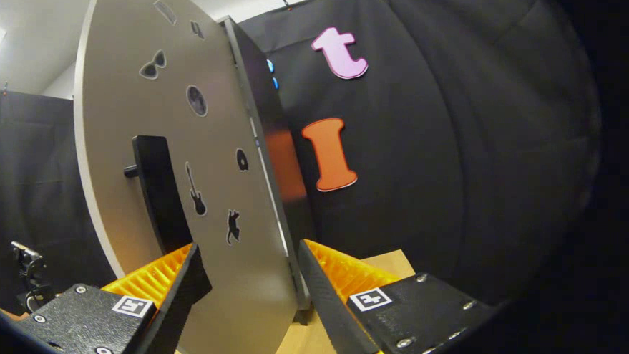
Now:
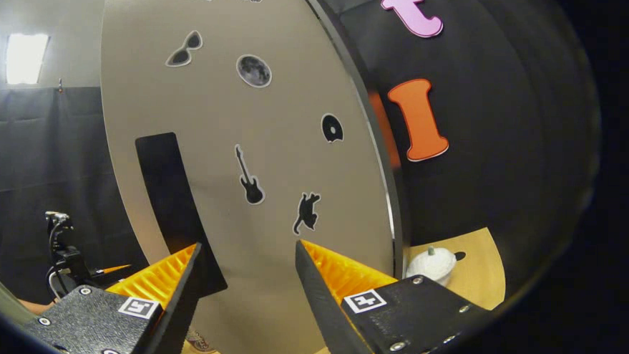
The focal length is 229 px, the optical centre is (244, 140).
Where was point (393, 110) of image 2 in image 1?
[305, 146]
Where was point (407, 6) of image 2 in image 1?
[336, 48]
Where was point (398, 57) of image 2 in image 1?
[317, 97]
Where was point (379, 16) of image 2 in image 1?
[307, 56]
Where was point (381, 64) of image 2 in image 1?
[298, 104]
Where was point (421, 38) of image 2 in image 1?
[342, 79]
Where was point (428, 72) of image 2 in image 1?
[344, 111]
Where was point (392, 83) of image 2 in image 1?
[307, 121]
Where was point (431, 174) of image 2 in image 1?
[337, 203]
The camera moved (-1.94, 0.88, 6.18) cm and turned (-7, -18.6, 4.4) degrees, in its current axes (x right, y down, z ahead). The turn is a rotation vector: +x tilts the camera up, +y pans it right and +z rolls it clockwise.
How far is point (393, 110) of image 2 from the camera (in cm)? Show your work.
In image 1: (305, 146)
Lens distortion: too large to triangulate
Depth ~ 61.7 cm
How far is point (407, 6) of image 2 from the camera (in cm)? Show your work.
In image 1: (336, 48)
Lens distortion: too large to triangulate
Depth ~ 50.9 cm
